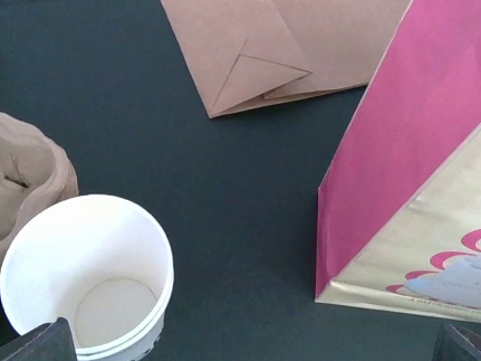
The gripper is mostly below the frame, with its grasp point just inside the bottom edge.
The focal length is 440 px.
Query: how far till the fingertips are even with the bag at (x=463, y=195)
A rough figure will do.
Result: It's 4 inches.
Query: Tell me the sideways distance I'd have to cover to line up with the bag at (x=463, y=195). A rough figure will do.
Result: Roughly 3 inches right for the bag at (x=463, y=195).
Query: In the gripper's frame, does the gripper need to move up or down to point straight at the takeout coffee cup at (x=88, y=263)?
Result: Shift down.
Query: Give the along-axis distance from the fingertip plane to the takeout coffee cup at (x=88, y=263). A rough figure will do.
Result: Estimated 7 inches.
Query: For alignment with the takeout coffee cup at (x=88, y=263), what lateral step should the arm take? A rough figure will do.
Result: About 5 inches left, I think.
